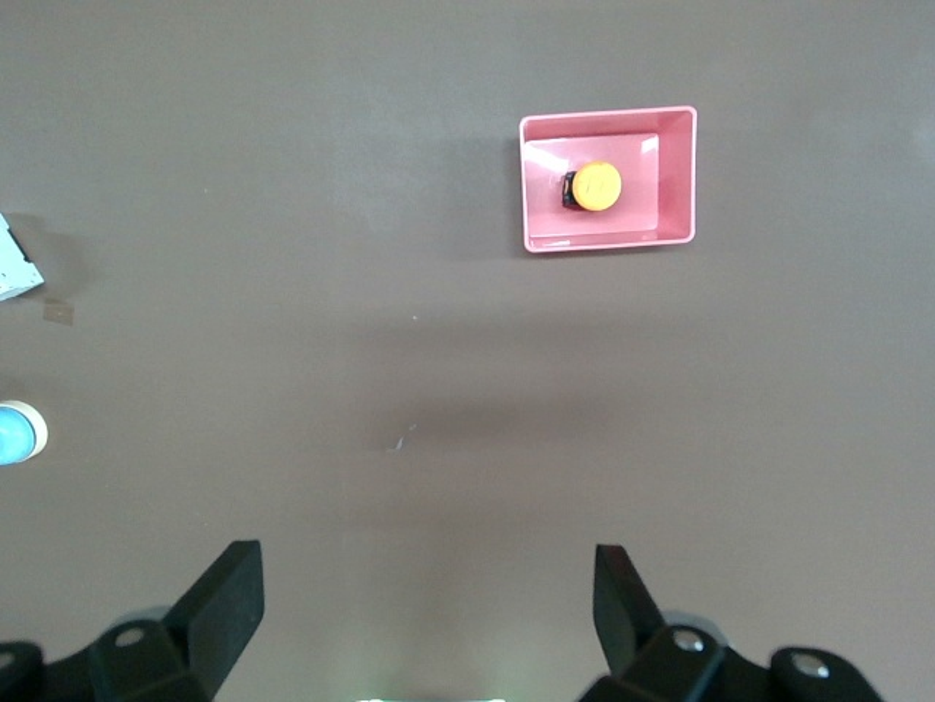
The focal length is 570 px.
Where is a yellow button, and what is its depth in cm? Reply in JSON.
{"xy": [595, 186], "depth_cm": 45.4}
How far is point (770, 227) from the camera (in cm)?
54.3
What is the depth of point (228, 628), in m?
0.13
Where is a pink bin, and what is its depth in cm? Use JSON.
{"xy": [647, 142], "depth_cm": 52.2}
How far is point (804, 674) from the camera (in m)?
0.09
